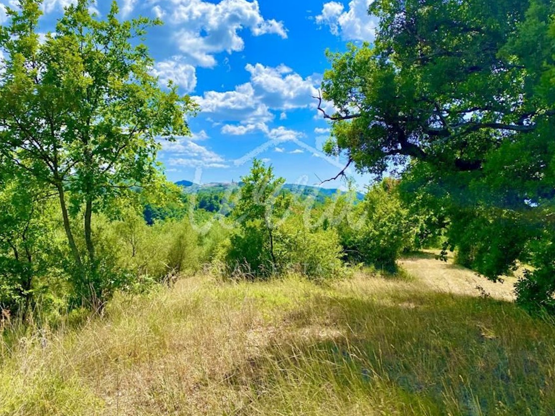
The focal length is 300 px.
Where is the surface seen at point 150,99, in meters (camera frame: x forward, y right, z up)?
(8.73, -3.67, 3.13)

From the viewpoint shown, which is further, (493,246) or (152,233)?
(152,233)

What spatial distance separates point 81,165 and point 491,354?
8.94 m

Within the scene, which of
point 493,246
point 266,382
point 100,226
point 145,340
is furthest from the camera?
point 100,226

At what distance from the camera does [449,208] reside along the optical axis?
23.3 feet

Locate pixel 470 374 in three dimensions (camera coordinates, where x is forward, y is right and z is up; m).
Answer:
(3.12, 1.95, -1.68)

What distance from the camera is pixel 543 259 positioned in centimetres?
559

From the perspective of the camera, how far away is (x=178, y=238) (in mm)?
23135

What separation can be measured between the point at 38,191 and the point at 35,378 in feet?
23.8

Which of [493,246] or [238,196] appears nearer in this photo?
[493,246]

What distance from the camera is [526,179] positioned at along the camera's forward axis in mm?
5705

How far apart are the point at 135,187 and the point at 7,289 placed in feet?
16.1

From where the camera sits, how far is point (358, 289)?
26.5 ft

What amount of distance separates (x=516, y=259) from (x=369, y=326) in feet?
14.4

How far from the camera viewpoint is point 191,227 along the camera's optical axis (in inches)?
949

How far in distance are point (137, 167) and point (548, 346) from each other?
889 cm

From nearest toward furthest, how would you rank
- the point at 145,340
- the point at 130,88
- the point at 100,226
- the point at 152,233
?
the point at 145,340
the point at 130,88
the point at 100,226
the point at 152,233

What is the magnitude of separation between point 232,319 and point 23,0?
30.0 ft

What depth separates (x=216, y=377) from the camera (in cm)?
334

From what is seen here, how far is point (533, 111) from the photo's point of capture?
5980 mm

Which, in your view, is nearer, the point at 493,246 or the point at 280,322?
the point at 280,322

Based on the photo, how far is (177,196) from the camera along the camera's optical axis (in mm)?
9794

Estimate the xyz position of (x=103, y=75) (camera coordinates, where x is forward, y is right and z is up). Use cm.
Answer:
(843, -487, 370)
